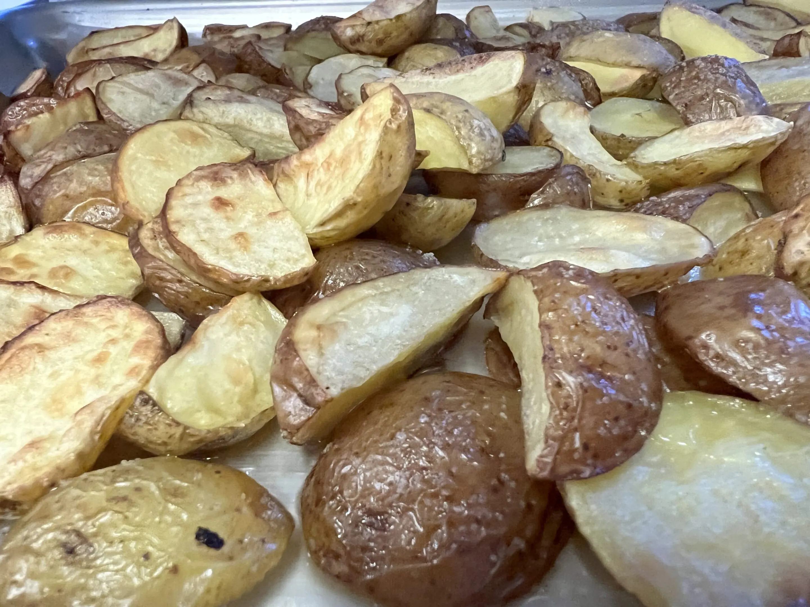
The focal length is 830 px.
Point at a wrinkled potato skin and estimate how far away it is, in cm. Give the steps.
Pixel: (350, 270)
Opposite edges: (269, 296), (431, 254)
Apparent size = sqrt((431 - 269)^2 + (296 - 254)^2) = 167 px
Actual size ≈ 3.7 cm
Depth = focal length * actual size / apparent size = 830 * 3.7 / 167 = 18.4 cm
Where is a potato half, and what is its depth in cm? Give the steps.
Pixel: (595, 245)
Opposite edges: (474, 234), (710, 255)
Apparent size = sqrt((710 - 474)^2 + (255 - 234)^2) = 237 px
Actual size ≈ 5.4 cm
Depth = focal length * actual size / apparent size = 830 * 5.4 / 237 = 18.9 cm
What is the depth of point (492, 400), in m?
0.159
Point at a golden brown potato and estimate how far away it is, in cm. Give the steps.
Pixel: (368, 341)
Opposite edges: (275, 403), (504, 272)
Apparent size = sqrt((504 - 275)^2 + (403 - 272)^2) = 264 px
Actual size ≈ 5.2 cm
Depth = focal length * actual size / apparent size = 830 * 5.2 / 264 = 16.3 cm
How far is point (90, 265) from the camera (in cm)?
20.3
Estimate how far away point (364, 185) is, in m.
0.179
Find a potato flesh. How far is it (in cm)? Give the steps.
Pixel: (222, 367)
Opposite edges: (177, 419), (274, 307)
Apparent size = sqrt((274 - 177)^2 + (419 - 307)^2) = 148 px
Actual size ≈ 3.0 cm
Depth = focal length * actual size / apparent size = 830 * 3.0 / 148 = 16.8 cm
